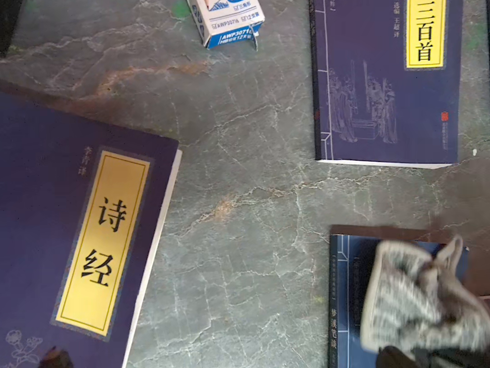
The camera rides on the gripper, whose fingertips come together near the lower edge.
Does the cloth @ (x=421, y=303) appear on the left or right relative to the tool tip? right
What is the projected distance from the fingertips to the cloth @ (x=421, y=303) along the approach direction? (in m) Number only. 0.103
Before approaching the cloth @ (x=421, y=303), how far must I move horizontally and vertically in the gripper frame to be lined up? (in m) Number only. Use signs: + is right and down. (0.143, 0.082)
